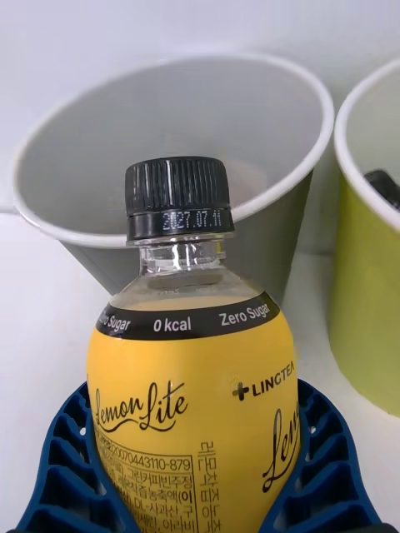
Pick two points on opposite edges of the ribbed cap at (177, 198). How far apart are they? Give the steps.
Actual size ≈ 2.2 cm
Edges: (174, 157), (180, 234)
Size in the image = √((180 − 174)² + (234 − 157)²) = 77 px
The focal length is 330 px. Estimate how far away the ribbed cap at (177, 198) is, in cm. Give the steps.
Depth = focal length × actual size / size in the image = 330 × 2.2 / 77 = 9.4 cm
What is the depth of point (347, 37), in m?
0.218
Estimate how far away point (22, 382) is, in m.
0.372
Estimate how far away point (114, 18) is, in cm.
25.1
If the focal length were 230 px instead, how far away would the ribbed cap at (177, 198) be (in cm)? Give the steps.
Depth = focal length × actual size / size in the image = 230 × 2.2 / 77 = 6.6 cm
